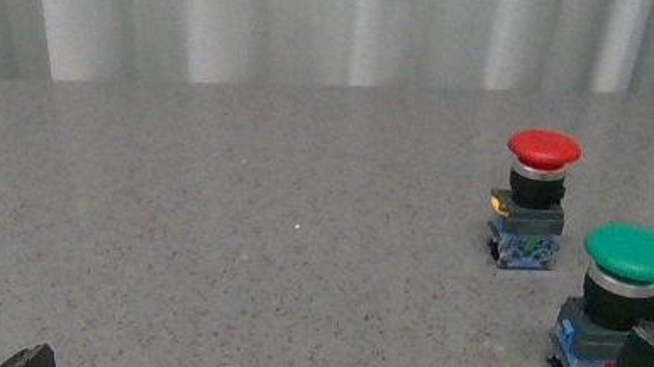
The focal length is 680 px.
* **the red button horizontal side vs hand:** right
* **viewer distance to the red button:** 14 in
